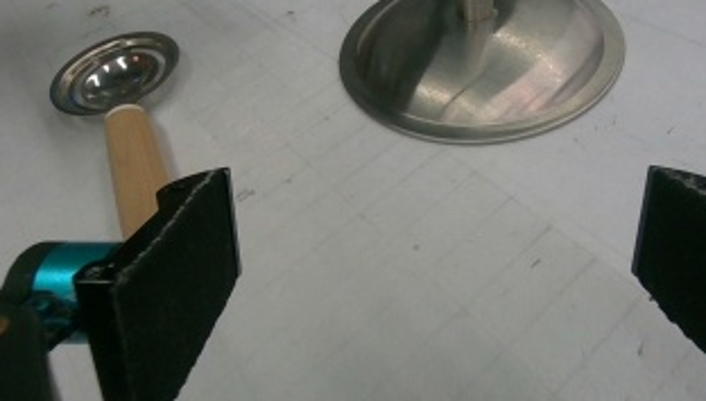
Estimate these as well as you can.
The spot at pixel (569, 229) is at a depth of 181 mm.
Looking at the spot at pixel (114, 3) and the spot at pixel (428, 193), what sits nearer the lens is the spot at pixel (428, 193).
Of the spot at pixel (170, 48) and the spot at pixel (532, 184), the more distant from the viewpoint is the spot at pixel (170, 48).
